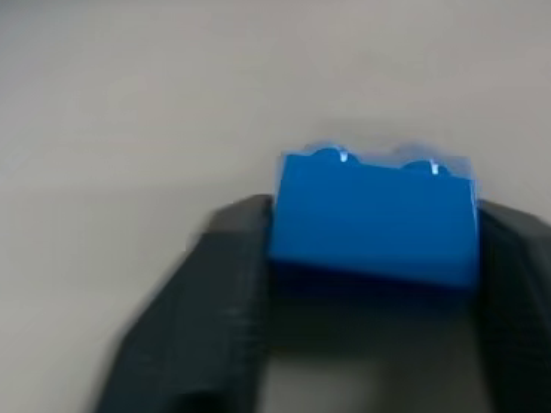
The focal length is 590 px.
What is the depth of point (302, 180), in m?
0.095
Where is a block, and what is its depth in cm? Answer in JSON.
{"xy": [379, 217], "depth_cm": 9.0}
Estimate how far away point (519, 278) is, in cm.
7.6
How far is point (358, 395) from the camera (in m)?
0.083
